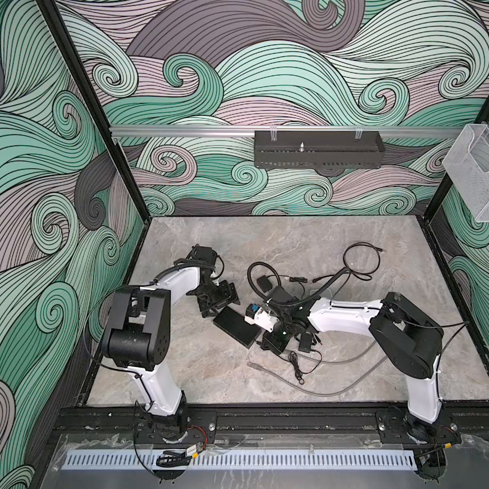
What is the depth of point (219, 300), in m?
0.85
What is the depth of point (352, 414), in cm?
78.2
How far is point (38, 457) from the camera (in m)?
0.70
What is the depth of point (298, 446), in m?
0.72
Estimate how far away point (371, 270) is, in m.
1.07
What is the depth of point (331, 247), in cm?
114.9
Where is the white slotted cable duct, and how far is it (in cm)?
(307, 459), 70.8 cm
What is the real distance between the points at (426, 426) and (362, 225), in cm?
74.8
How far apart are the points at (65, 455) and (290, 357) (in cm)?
59.4
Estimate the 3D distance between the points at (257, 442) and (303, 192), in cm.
86.2
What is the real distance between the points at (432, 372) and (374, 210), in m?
0.85
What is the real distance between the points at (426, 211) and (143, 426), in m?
1.26
